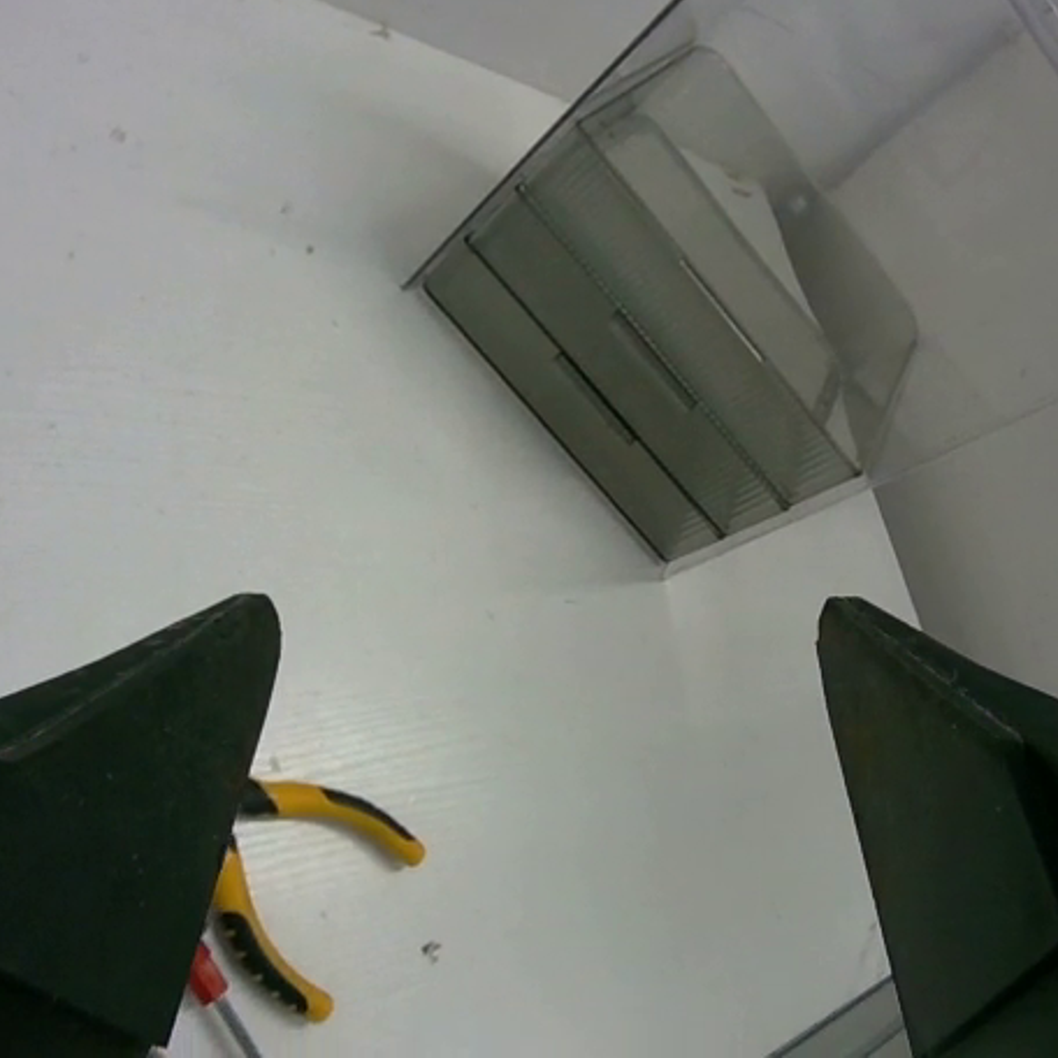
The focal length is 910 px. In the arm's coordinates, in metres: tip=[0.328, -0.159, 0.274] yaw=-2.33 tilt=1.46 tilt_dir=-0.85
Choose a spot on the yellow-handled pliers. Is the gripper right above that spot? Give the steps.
Yellow-handled pliers: at (267, 801)
Going straight down, the gripper lands at: (105, 853)
Offset right in the image: about 0.053 m
Offset up in the image: about 0.025 m
Image right, in the arm's axes = (cos(yaw), sin(yaw)) = (cos(-2.33), sin(-2.33)) = (-0.688, -0.725)
Image up, in the arm's axes = (-sin(yaw), cos(yaw)) = (0.725, -0.688)
Move = offset right * image right + offset up * image up = 0.053 * (-0.688, -0.725) + 0.025 * (0.725, -0.688) = (-0.018, -0.056) m
Goal = tip + move = (0.328, -0.159) + (-0.018, -0.056) = (0.310, -0.215) m
Distance to move = sqrt((-0.018)^2 + (-0.056)^2) = 0.059 m
Lined up (within 0.02 m)? 0.059 >= 0.02, so no
